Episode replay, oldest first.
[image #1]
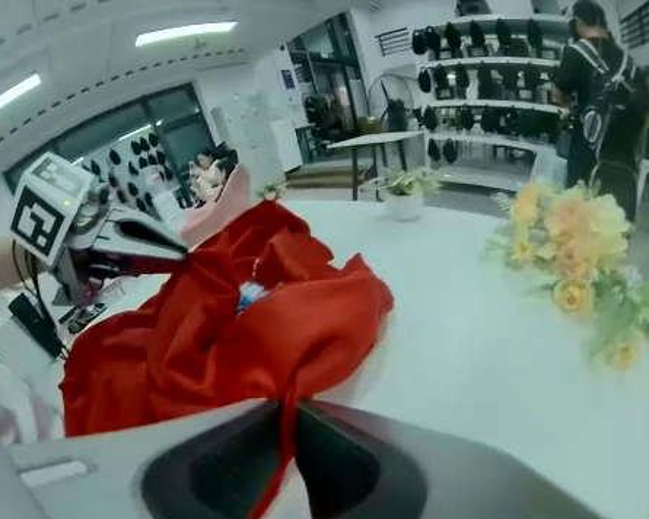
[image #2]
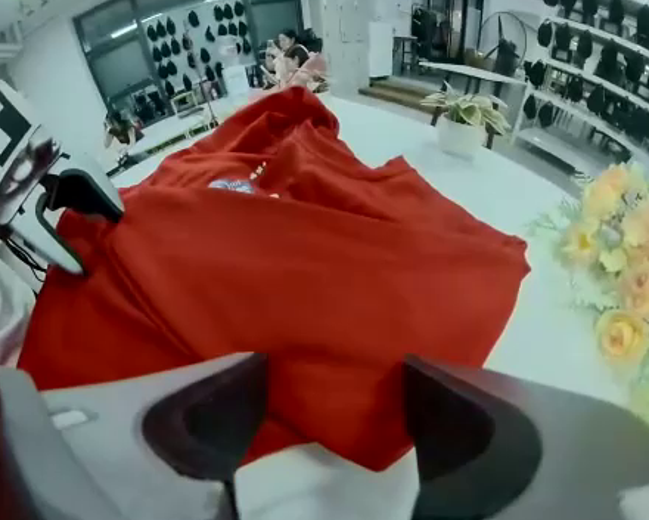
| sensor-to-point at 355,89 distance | 132.9in |
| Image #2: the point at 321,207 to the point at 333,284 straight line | 2.6in |
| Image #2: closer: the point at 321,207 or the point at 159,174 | The point at 321,207 |
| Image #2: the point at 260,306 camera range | 4.6in |
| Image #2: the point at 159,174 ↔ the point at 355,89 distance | 172.6in |
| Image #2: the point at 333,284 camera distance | 4.9in |
